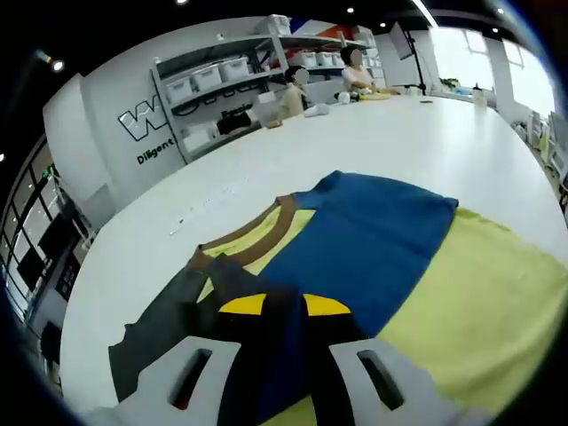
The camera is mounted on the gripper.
depth reading for the brown collar seen at (257, 232) (inches) ... 8
true distance the brown collar seen at (257, 232) to the surface at (435, 157) (inches) ... 12
depth of the surface at (435, 157) (inches) ... 9
the surface at (437, 256) camera distance (inches) ... 4
nearer of the surface at (165, 343) and the surface at (418, 179) ... surface at (165, 343)
camera-to-surface at (182, 237) distance (inches) ... 10
the surface at (308, 219) distance from lens (inches) ... 8
